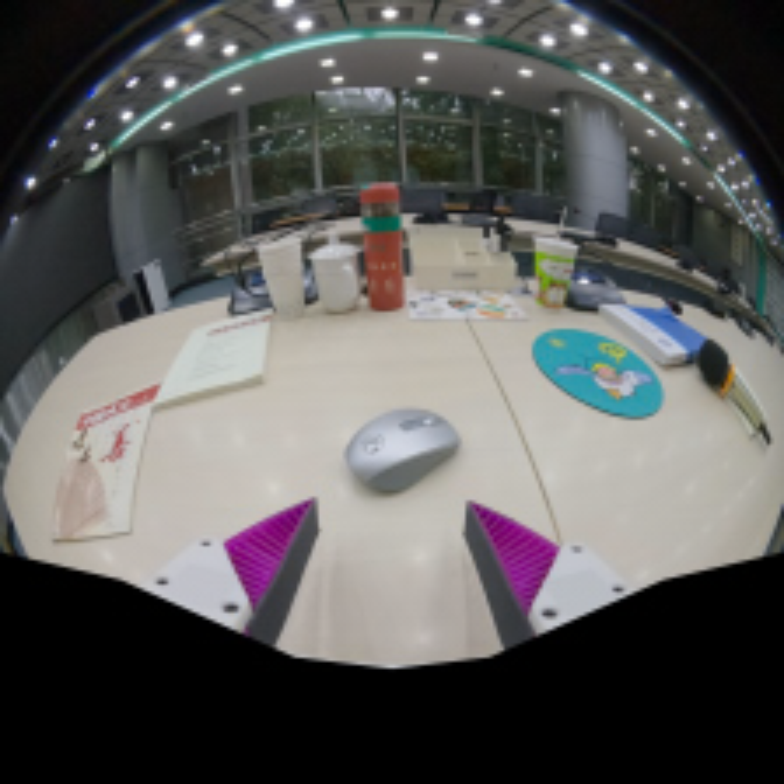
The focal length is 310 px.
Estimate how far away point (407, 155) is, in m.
3.93
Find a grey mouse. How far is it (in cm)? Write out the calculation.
Position in the image: (397, 446)
Opposite edges: (380, 418), (422, 474)
Apparent size = sqrt((422 - 380)^2 + (474 - 418)^2) = 70 px
Physical size ≈ 5.8 cm
Distance from the camera = focal length * physical size / apparent size = 310 * 5.8 / 70 = 25.7 cm
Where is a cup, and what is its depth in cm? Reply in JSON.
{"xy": [281, 264], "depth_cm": 46.2}
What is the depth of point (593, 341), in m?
0.42
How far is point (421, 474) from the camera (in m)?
0.24
